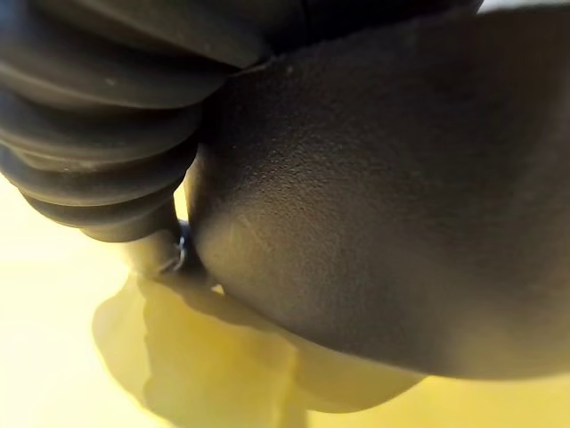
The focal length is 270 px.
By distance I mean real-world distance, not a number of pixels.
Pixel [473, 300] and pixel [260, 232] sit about 5.4 cm from each other.
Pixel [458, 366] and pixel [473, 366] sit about 0.4 cm from each other.
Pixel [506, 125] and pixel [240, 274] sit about 6.7 cm from each other.
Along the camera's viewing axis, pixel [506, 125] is 3.5 cm out.
